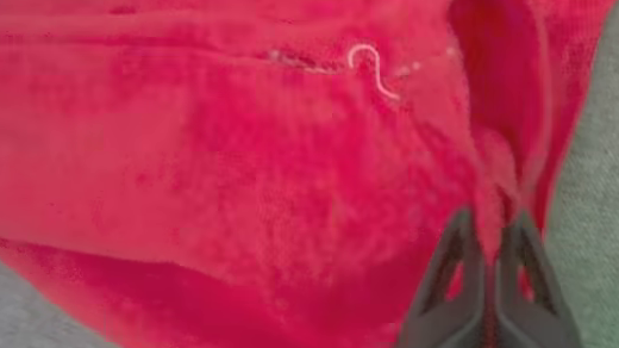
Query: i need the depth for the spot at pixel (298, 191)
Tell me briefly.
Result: The spot at pixel (298, 191) is at a depth of 133 mm.
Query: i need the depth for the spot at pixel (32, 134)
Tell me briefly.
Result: The spot at pixel (32, 134) is at a depth of 165 mm.
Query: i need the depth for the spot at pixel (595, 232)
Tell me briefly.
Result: The spot at pixel (595, 232) is at a depth of 110 mm.
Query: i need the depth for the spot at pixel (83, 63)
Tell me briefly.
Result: The spot at pixel (83, 63) is at a depth of 164 mm.
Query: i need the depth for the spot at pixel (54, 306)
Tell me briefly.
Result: The spot at pixel (54, 306) is at a depth of 157 mm.
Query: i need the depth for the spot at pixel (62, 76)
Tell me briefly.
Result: The spot at pixel (62, 76) is at a depth of 166 mm.
